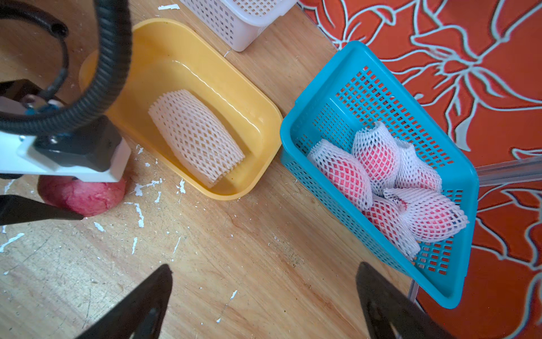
[INFO] the yellow tray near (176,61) distance from lens: 0.32 m
[INFO] shift to point the gripper at the yellow tray: left 0.15 m / up 0.09 m
[INFO] the blue basket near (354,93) left-right relation to gripper: right
[INFO] Up or down in image to aim the jaws at the blue basket: up
